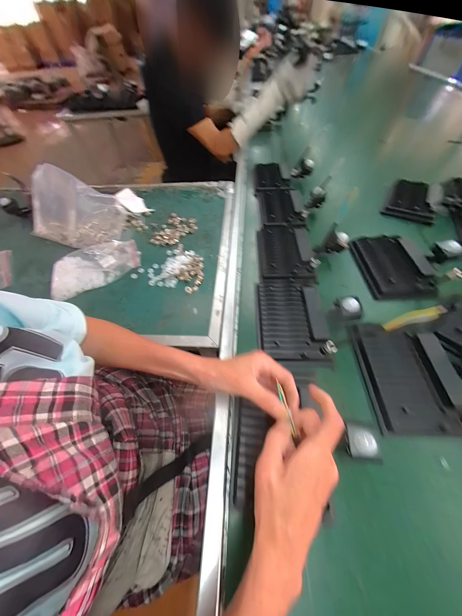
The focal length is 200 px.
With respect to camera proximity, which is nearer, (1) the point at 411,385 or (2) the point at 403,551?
(2) the point at 403,551

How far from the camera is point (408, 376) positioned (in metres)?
0.313

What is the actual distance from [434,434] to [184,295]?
46.2 cm

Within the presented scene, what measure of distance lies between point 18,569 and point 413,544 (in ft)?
1.267

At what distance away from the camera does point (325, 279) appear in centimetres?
47.1

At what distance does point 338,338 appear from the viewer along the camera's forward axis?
14.12 inches

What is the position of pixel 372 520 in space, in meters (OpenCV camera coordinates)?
(0.178, 0.267, 0.254)

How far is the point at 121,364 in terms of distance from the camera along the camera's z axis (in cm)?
29.8

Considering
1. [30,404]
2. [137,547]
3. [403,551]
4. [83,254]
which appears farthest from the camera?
[83,254]

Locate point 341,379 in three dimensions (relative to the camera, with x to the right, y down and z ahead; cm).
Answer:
(18.4, 11.9, 33.6)

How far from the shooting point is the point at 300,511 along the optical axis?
0.165m

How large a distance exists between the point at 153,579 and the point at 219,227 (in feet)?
2.241

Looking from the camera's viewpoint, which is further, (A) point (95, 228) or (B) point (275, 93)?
(B) point (275, 93)

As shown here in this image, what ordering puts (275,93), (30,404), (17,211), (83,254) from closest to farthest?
(30,404)
(83,254)
(17,211)
(275,93)

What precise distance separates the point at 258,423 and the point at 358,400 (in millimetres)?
162

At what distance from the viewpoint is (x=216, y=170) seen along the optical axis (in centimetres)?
110.3

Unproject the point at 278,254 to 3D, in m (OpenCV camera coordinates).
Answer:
(0.111, -0.124, 0.471)

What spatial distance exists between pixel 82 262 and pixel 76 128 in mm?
1834

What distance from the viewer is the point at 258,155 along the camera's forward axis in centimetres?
105.0

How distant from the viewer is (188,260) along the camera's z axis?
48.0cm

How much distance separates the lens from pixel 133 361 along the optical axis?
0.959 feet

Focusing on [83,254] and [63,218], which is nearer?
[83,254]

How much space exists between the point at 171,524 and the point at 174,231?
0.596 m
